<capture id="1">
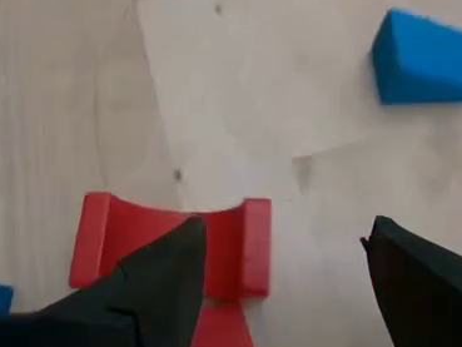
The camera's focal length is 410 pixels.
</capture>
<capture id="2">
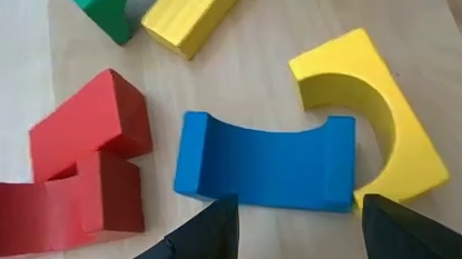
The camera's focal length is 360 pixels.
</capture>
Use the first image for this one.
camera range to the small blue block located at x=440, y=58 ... 6.1 inches
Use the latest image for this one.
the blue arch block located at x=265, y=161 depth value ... 5.4 inches
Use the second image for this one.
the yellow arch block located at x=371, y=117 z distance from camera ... 5.3 inches
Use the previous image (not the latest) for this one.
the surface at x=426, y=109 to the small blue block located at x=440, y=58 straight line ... 0.9 inches
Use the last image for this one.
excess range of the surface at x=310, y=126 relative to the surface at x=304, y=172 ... 0.8 inches
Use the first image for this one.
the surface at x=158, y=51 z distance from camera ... 7.2 inches
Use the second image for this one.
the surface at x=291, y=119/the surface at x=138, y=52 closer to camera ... the surface at x=291, y=119
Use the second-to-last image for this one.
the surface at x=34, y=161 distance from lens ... 6.6 inches
